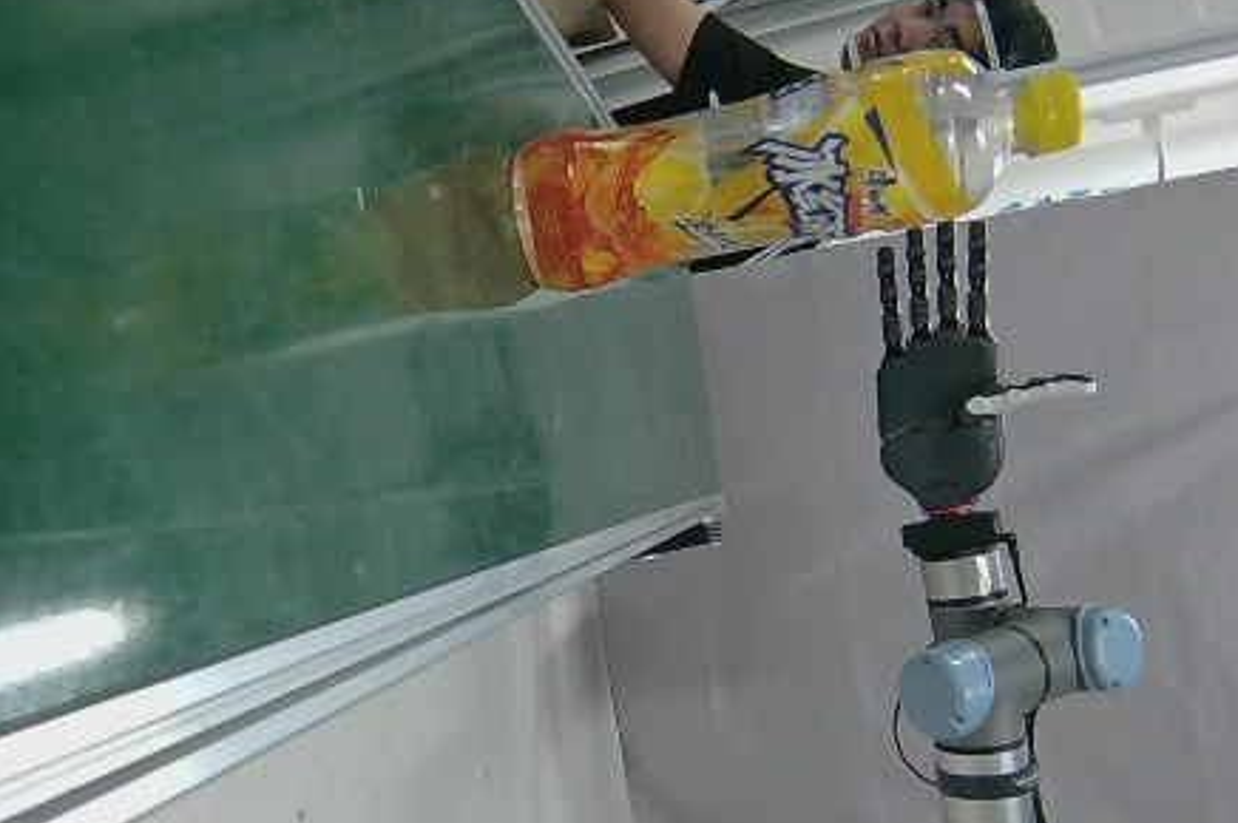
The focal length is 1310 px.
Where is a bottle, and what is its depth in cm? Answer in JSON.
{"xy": [895, 143], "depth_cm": 47.0}
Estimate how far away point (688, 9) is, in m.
1.69
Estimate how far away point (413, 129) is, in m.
0.39
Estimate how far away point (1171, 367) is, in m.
1.46
